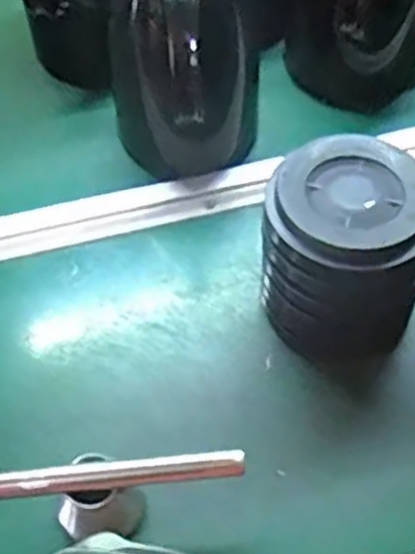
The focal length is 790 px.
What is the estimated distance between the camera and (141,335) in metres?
0.63

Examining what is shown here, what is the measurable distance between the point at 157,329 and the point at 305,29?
341mm

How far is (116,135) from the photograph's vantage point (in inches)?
30.44

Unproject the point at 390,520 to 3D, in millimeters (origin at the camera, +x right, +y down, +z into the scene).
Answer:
(137, 182, 572)

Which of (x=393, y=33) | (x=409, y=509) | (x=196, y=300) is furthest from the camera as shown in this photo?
(x=393, y=33)

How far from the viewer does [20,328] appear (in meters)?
0.64

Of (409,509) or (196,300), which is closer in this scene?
(409,509)

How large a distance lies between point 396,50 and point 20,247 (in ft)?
1.28

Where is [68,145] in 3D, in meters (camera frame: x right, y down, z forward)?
(-0.135, -0.128, 0.793)

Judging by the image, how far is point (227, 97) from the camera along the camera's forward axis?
2.268 feet

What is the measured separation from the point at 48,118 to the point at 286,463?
1.382 ft

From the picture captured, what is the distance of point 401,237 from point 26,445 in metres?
0.32

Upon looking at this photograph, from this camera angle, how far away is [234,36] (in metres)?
0.66

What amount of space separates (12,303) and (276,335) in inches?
8.57

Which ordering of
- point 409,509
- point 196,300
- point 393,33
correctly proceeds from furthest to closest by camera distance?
1. point 393,33
2. point 196,300
3. point 409,509

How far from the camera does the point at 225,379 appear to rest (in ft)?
2.01

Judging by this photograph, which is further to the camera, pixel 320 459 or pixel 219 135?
pixel 219 135

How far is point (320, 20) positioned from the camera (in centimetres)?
76.2

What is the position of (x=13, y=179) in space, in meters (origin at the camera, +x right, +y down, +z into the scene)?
(-0.194, -0.096, 0.812)

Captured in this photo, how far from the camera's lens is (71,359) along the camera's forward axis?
62.4 centimetres

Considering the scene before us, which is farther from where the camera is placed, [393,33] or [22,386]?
[393,33]

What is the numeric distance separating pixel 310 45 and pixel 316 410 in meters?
0.37

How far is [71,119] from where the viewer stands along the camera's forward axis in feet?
2.58
